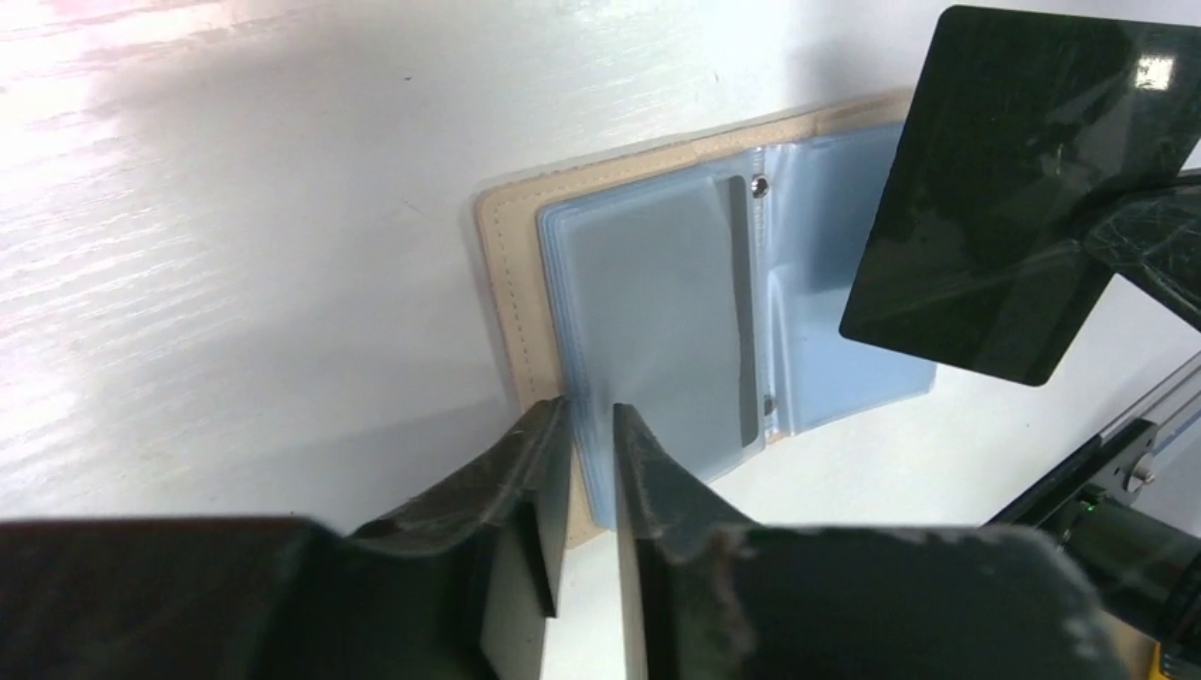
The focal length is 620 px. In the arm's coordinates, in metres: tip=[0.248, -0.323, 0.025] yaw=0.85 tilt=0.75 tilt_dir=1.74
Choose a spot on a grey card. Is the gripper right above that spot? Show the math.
Grey card: pixel (666, 319)
Spot straight below the gripper: (565, 395)
Gap right in the picture ≈ 0.029 m
Gap up in the picture ≈ 0.017 m
Picture right, in the arm's axes = (cos(yaw), sin(yaw)) = (cos(0.85), sin(0.85)) = (0.660, 0.751)
Picture up, in the arm's axes = (-sin(yaw), cos(yaw)) = (-0.751, 0.660)
Move = gap right * picture right + gap up * picture up = 0.029 * (0.660, 0.751) + 0.017 * (-0.751, 0.660) = (0.006, 0.033) m
New position = tip + move = (0.248, -0.323) + (0.006, 0.033) = (0.254, -0.290) m
Distance to move = sqrt(0.006^2 + 0.033^2) = 0.034 m
Lined up (within 0.02 m)? 0.034 >= 0.02, so no
